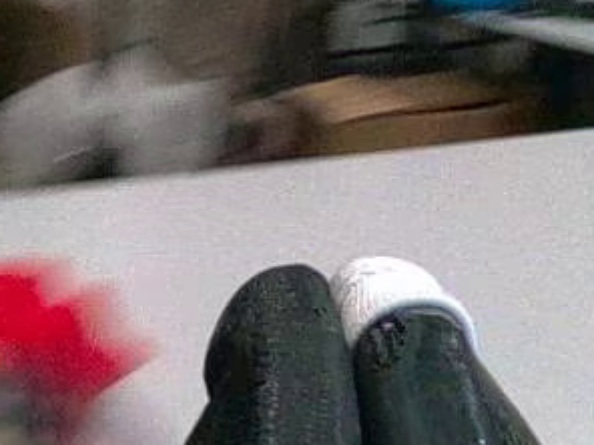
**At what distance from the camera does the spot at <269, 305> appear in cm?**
8.4

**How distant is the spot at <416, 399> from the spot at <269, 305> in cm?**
2.1

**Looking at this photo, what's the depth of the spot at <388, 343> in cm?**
7.8

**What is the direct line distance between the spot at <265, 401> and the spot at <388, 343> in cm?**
1.6

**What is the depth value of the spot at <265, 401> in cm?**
6.7

